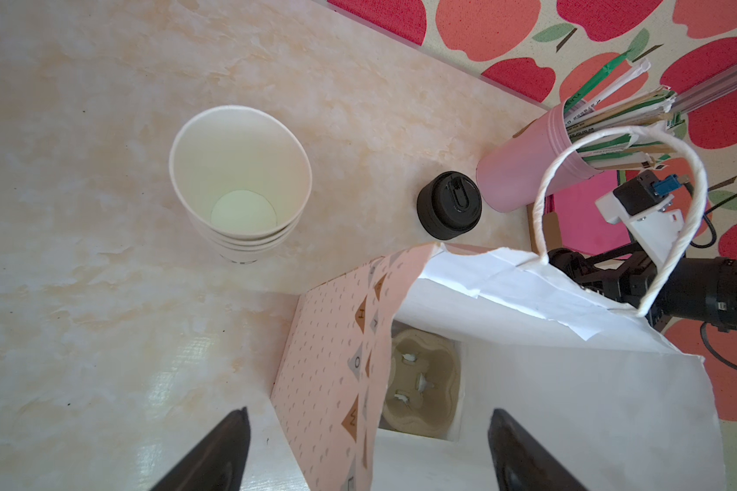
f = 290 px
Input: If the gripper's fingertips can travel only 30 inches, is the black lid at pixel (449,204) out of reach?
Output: No
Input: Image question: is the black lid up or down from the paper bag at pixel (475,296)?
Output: Up
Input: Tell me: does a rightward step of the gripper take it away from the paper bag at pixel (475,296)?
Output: No
